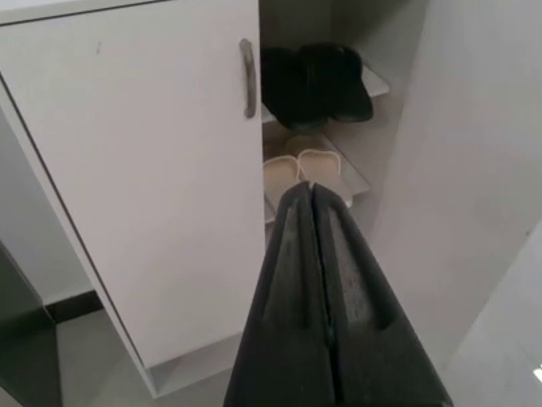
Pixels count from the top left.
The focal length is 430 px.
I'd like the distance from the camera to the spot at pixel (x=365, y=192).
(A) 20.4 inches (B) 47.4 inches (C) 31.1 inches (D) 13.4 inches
C

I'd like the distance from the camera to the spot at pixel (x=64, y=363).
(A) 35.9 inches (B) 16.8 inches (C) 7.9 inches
A

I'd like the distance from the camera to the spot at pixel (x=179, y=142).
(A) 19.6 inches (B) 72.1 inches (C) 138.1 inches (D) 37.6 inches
A

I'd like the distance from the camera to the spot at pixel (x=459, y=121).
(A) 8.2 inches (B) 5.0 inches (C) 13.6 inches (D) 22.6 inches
D

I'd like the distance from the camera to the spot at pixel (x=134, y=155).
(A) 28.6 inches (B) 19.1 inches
B

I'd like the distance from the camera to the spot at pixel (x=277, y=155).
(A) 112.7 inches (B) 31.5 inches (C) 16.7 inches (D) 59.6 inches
B

